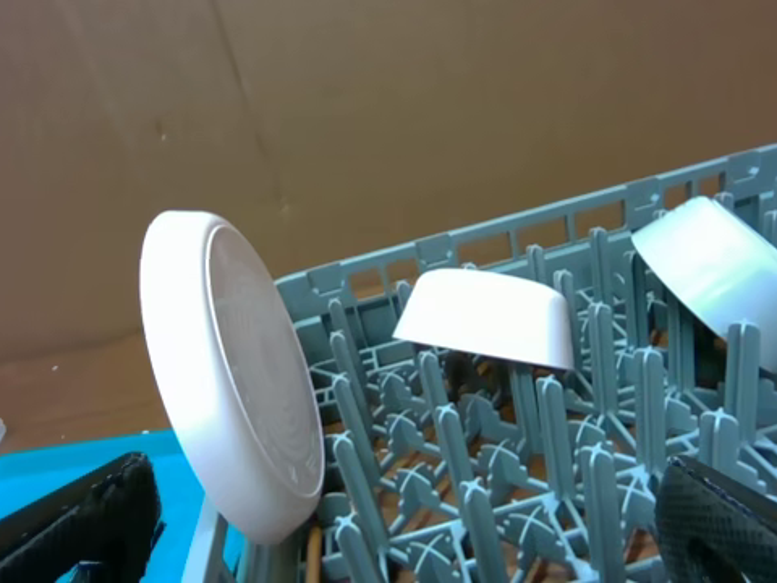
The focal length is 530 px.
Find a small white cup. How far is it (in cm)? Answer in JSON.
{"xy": [727, 274], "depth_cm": 27.8}
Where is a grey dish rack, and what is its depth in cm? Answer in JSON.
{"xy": [530, 483], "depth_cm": 30.0}
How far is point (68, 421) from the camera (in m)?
0.51
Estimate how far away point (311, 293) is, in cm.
44.3
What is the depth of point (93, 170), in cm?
57.8
